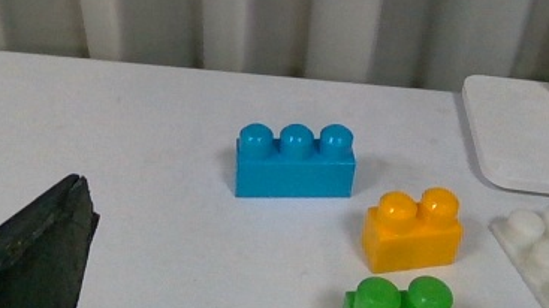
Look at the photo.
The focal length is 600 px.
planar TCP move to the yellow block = Right 8.7 cm, down 23.5 cm.
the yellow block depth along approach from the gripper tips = 23.7 cm.
